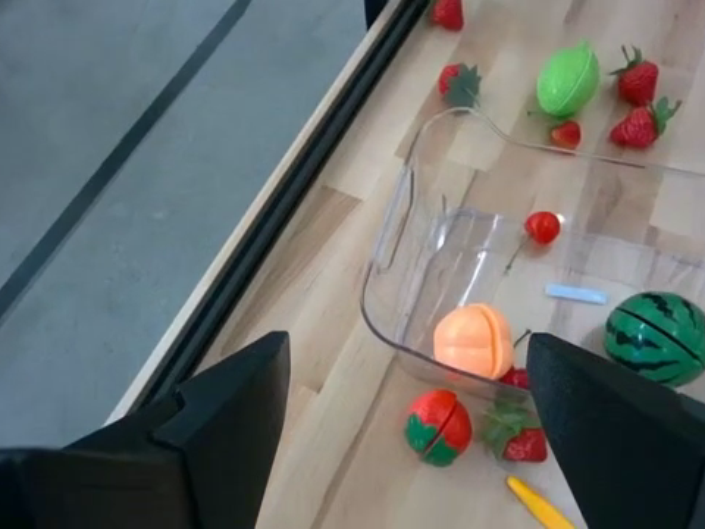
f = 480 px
Q: Quick question: the small red cherry or the green melon, which is farther from the gripper's fingertips?
a) the small red cherry
b) the green melon
A: a
Q: Which horizontal direction in the frame should the gripper slide to get away from the peach-orange fruit near (473, 338)?
a) right
b) left
A: b
Q: Toward the peach-orange fruit near (473, 338) in the image: is the small red cherry moved up or down?
a) down
b) up
A: a
